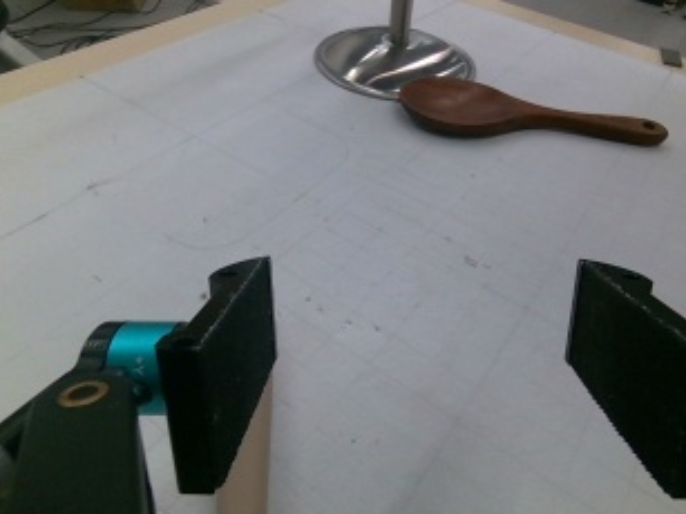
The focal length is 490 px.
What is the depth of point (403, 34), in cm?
42.5
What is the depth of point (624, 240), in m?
0.31
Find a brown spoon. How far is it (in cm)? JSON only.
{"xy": [456, 106], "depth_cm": 37.8}
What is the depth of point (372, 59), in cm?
42.8
